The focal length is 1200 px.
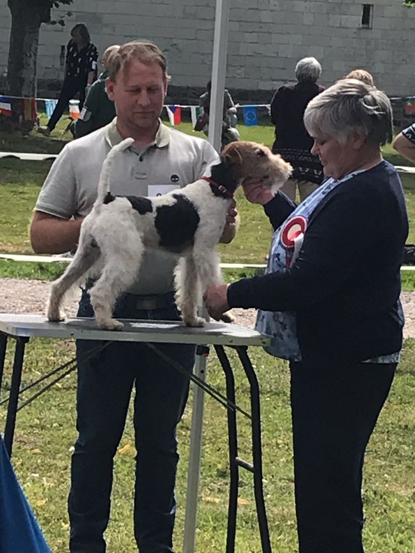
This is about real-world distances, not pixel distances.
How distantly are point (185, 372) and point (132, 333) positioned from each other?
0.37m

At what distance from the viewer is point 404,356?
29.3ft

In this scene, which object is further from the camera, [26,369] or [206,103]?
[206,103]

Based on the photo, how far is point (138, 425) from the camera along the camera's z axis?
180 inches

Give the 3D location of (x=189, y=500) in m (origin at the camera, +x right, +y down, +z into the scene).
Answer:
(-0.07, 0.92, 4.93)

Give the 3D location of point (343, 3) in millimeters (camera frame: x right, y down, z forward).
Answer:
(4464, -8947, 39227)

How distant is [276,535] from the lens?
535cm

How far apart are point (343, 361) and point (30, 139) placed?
20.4m

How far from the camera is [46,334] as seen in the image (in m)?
3.71

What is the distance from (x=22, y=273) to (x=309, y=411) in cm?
780

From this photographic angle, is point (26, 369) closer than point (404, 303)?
Yes

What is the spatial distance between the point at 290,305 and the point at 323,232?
0.24m

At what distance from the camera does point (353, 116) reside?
3603mm

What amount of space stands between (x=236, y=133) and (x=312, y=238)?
12236mm

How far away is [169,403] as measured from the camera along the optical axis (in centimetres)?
451

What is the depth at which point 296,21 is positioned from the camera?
1534 inches

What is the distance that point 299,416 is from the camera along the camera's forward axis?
12.6 ft

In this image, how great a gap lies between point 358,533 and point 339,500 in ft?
0.49

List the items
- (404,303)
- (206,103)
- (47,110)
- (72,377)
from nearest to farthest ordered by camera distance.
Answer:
(72,377), (404,303), (206,103), (47,110)

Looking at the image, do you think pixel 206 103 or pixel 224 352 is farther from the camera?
pixel 206 103

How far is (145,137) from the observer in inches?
169

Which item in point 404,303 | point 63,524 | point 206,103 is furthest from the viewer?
point 206,103

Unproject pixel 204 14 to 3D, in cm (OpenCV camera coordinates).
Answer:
(-11, -847, 3882)
